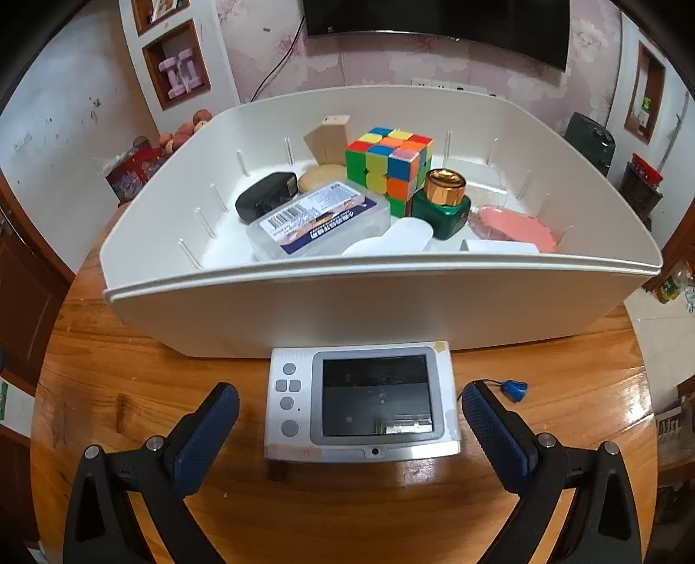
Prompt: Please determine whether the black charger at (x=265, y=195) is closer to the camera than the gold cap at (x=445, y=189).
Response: no

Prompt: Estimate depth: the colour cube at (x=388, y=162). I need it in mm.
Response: I'd say 166 mm.

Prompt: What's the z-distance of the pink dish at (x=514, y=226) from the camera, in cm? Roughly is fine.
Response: Its depth is about 17 cm.

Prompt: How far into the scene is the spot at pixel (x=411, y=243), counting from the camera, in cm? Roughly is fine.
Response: Approximately 16 cm.

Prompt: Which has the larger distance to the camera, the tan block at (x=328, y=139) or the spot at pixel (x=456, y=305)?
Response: I'd go with the tan block at (x=328, y=139).

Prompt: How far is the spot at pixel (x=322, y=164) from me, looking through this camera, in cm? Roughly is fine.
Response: The camera is 23 cm from the spot at pixel (x=322, y=164).

